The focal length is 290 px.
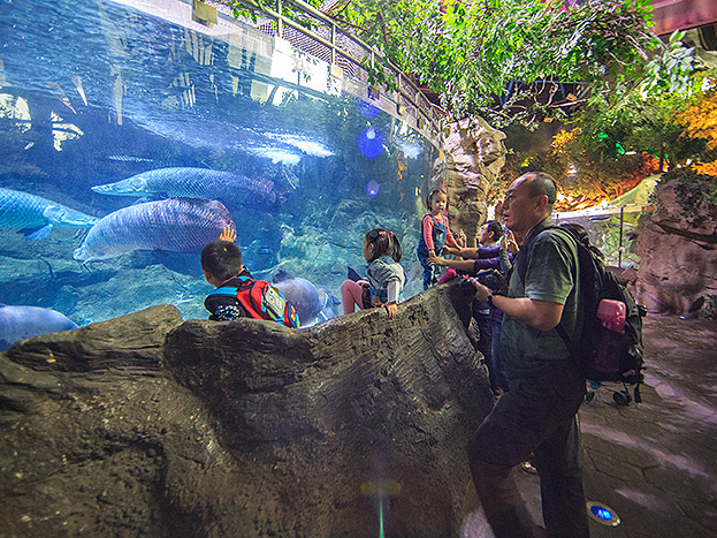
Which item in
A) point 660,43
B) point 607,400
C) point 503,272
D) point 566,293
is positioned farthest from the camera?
point 660,43

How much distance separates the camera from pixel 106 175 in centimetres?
636

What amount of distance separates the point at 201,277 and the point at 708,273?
11.5 m

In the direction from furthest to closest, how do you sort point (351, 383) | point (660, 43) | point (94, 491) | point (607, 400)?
1. point (660, 43)
2. point (607, 400)
3. point (351, 383)
4. point (94, 491)

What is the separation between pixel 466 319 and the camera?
294cm

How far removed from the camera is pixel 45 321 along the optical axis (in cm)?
411

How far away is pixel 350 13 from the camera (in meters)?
5.30

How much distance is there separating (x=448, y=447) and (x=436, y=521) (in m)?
0.41

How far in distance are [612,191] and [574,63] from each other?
7844 millimetres

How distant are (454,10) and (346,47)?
1.94 meters

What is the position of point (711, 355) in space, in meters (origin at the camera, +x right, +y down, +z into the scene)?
(5.70, 1.39, 4.37)

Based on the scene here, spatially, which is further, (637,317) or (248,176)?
(248,176)

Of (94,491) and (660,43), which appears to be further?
(660,43)

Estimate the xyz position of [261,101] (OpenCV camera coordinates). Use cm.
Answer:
(-174, -306, 549)

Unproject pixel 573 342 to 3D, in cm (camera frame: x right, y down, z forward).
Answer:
(112, 38, 145)

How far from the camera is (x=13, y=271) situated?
5.96m

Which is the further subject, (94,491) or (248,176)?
(248,176)

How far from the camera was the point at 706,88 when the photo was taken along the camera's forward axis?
635 centimetres

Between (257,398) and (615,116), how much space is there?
11023 mm

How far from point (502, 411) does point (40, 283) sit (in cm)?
844

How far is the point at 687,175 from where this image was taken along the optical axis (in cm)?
672

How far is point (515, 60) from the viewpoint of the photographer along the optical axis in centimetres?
538

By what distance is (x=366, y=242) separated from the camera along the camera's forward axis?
2.53 meters
